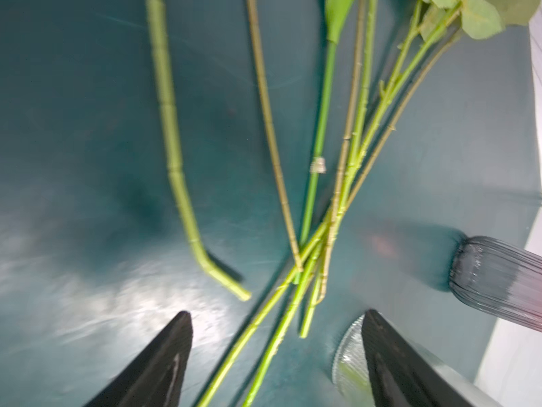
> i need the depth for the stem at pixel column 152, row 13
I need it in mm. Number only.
102
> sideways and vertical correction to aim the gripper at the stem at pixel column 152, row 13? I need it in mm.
56 to the left, then 111 up
